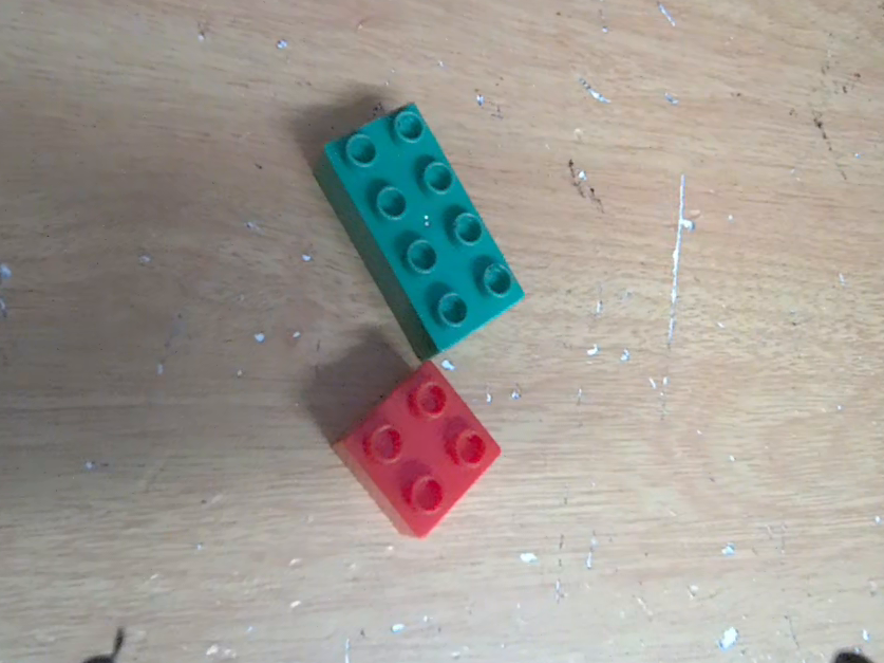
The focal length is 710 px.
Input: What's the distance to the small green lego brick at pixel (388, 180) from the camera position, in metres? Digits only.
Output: 0.206
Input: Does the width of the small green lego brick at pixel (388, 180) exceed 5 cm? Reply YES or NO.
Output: NO
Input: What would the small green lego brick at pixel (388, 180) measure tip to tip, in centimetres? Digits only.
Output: 6.3
